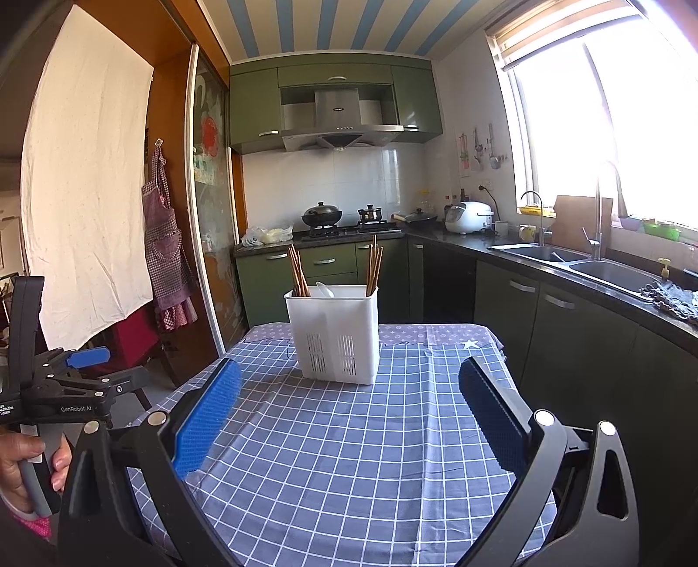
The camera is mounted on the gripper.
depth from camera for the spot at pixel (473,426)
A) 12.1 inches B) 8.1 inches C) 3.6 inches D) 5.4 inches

A)

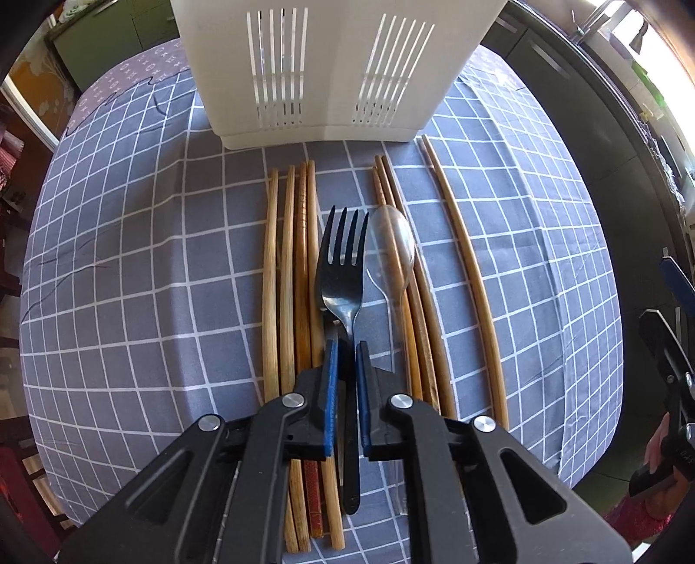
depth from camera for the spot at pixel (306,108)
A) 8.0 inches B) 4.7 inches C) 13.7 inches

B)

